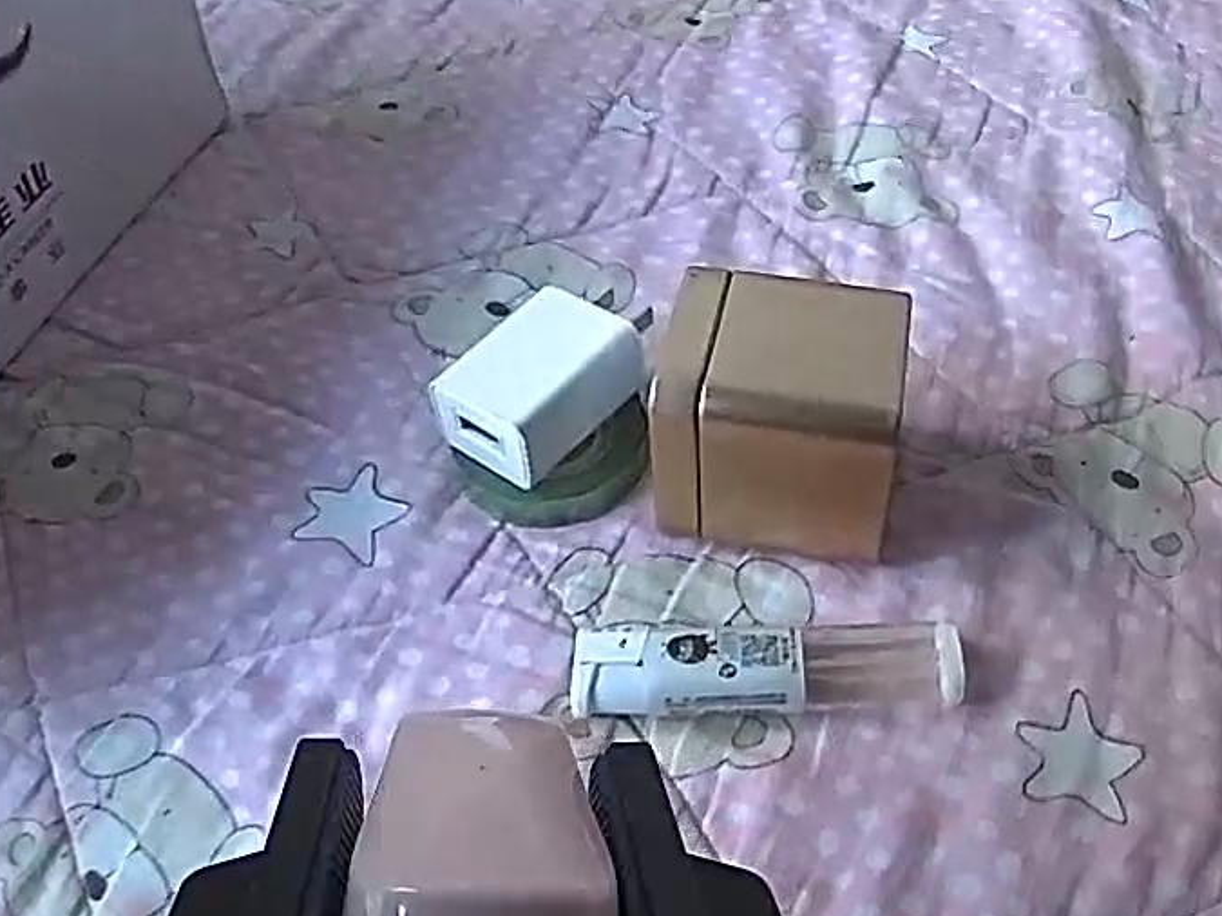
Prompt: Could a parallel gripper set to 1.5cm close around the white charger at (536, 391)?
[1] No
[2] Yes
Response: [1]

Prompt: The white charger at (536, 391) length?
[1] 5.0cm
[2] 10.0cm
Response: [1]

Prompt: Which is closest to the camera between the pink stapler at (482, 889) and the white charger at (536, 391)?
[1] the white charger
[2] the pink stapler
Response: [2]

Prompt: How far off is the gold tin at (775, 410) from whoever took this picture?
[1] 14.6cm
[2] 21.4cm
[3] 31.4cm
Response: [2]

